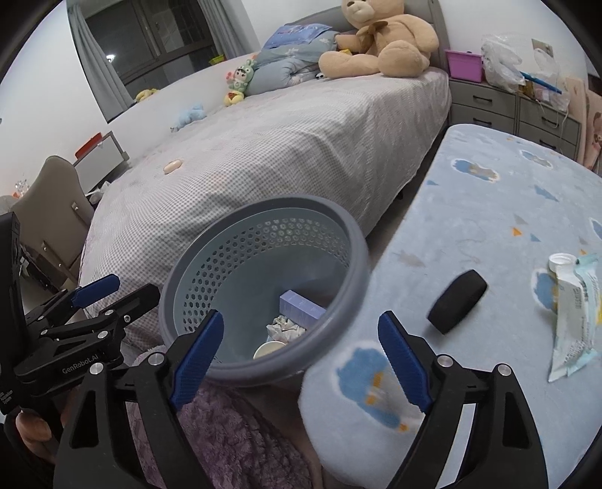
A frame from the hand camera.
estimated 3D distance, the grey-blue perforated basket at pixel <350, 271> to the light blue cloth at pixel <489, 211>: 213 millimetres.
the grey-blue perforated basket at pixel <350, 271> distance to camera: 201 millimetres.
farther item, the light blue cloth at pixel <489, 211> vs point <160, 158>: Point <160, 158>.
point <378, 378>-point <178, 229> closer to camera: Point <378, 378>.
